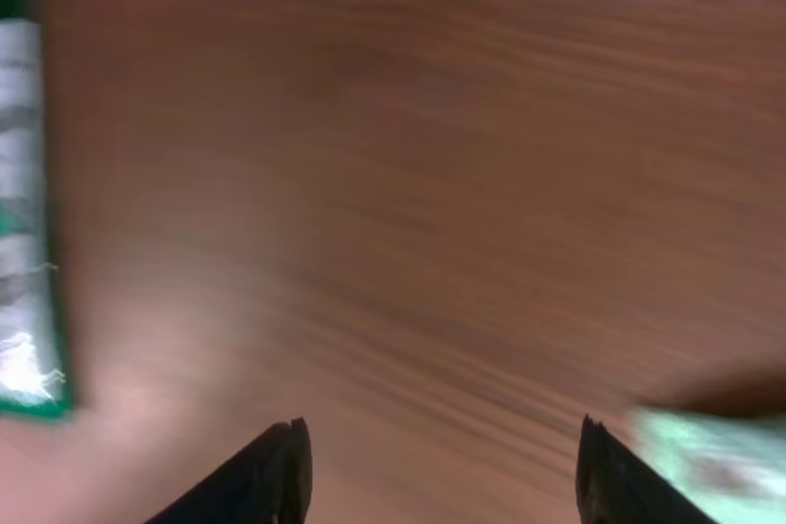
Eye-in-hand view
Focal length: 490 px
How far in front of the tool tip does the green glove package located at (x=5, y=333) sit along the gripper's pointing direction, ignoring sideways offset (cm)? 20.7 centimetres
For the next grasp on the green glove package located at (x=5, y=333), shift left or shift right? left
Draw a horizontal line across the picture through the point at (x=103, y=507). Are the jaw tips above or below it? above
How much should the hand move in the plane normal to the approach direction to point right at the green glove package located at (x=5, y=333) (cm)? 28.7 centimetres left; 10.2 centimetres down
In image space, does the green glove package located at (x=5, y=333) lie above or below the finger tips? above
